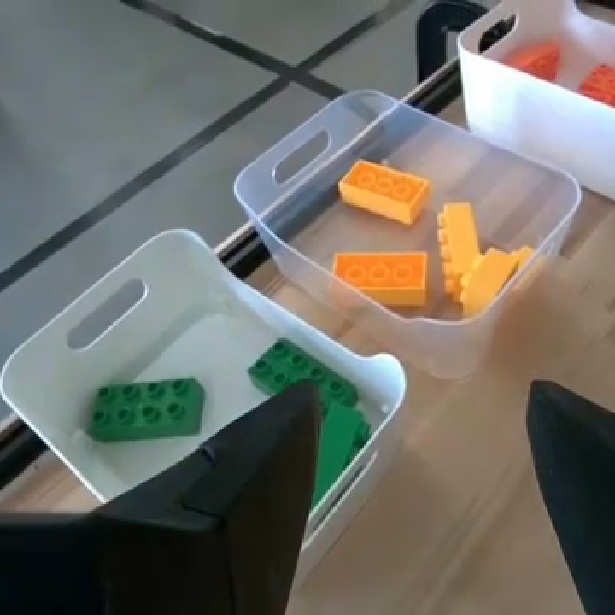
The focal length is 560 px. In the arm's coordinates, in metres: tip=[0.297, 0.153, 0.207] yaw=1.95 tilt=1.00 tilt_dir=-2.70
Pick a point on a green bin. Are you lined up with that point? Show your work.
Green bin: pixel (158, 369)
Going straight down, the gripper lands at: (450, 606)
Error right in the image ≈ -0.191 m
Error up in the image ≈ 0.148 m
Image right, in the arm's axes = (cos(yaw), sin(yaw)) = (cos(1.95), sin(1.95)) = (-0.370, 0.929)
Image up, in the arm's axes = (-sin(yaw), cos(yaw)) = (-0.929, -0.370)
Move = error right × image right + error up × image up = -0.191 × (-0.370, 0.929) + 0.148 × (-0.929, -0.370) = (-0.067, -0.232) m
Target = tip + move = (0.297, 0.153) + (-0.067, -0.232) = (0.230, -0.079) m
Length of the move = √((-0.067)² + (-0.232)²) = 0.241 m
Lined up (within 0.02 m)? 0.241 ≥ 0.02, so no
